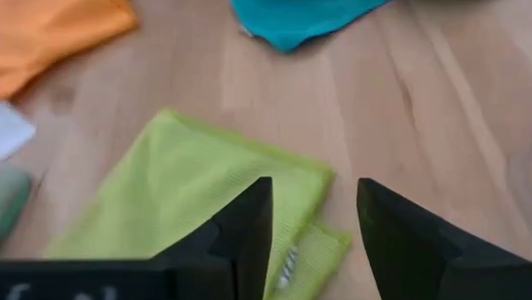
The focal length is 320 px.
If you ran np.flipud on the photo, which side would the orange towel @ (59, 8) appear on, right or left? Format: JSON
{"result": "left"}

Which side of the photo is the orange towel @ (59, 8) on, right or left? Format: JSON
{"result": "left"}

